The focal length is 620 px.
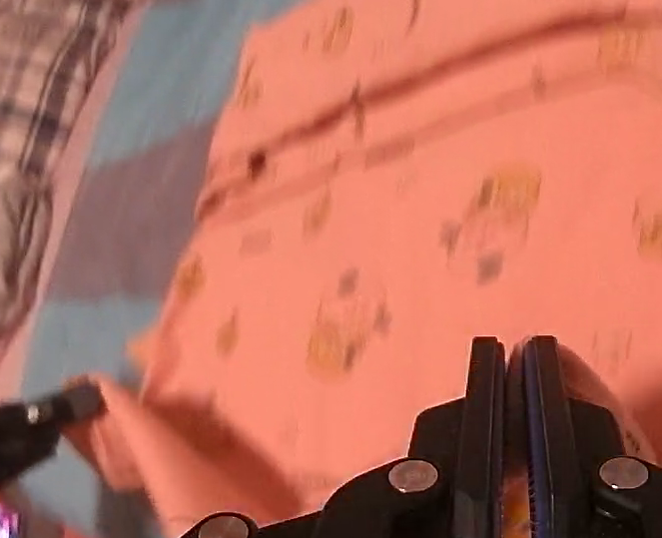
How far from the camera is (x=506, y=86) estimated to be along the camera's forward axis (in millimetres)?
257

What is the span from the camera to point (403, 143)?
29.6 cm

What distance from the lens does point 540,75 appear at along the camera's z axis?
9.60 inches

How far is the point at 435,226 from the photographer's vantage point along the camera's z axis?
0.257m

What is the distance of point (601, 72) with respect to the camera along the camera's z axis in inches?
8.61

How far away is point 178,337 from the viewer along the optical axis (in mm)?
388

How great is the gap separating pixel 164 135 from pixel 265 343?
13.60 inches

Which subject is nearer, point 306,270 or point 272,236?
point 306,270

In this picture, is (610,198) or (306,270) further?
(306,270)

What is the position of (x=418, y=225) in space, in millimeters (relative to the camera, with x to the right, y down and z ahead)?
(38, -19, 265)

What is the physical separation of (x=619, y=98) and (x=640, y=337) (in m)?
0.096

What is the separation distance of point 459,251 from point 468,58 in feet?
0.349

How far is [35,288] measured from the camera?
2.578 feet

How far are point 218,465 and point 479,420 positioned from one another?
24.7cm

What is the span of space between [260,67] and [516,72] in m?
0.249

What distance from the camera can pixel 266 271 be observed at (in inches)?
13.37

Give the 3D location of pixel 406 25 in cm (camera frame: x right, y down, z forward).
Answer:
(3.9, -13.8, 33.2)

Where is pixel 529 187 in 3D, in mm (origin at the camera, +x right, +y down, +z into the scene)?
(75, -31, 226)

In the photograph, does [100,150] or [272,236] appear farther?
[100,150]

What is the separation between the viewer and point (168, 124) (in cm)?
59.4

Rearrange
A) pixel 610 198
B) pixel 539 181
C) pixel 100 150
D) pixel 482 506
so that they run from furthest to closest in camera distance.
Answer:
pixel 100 150
pixel 539 181
pixel 610 198
pixel 482 506

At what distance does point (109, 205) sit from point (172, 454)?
422 mm

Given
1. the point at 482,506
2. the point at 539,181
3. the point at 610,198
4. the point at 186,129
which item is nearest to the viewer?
the point at 482,506
